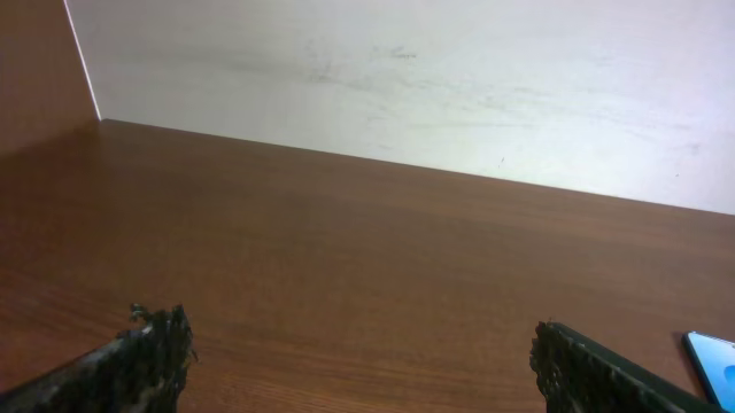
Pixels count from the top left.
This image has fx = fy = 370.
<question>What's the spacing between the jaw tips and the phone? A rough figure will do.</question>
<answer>About 0.39 m.</answer>
